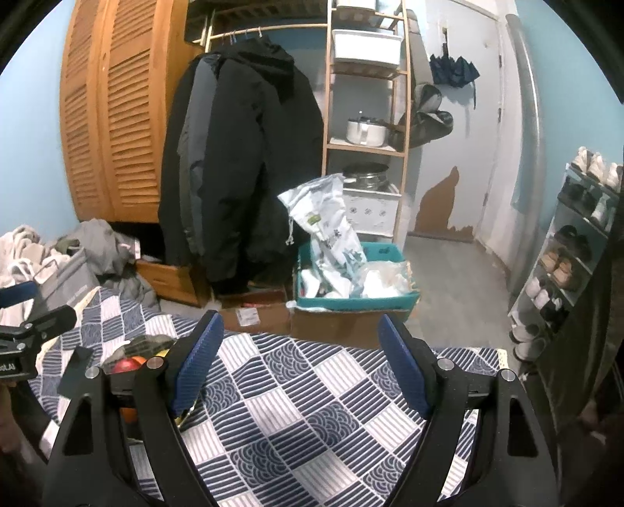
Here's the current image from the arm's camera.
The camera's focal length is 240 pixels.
Input: Under 100 cm from the camera, point (472, 144)?
Output: no
Input: Does point (489, 283) fall at a range of less than 300 cm from the camera?
Output: yes
Input: Tell me the distance between point (178, 310) and point (472, 144). Report lengths in cm.
Output: 208.4
Input: At what distance from the camera does point (394, 196) appear, in cm?
Output: 77.4
Input: What depth would a depth sensor at the camera report for point (351, 300), in cm?
Output: 61.9
Input: Is point (178, 310) or is point (468, 223) the farther one from the camera?
Output: point (468, 223)
Input: How far away from the viewer does point (378, 156) sit, in cm?
Output: 99.3
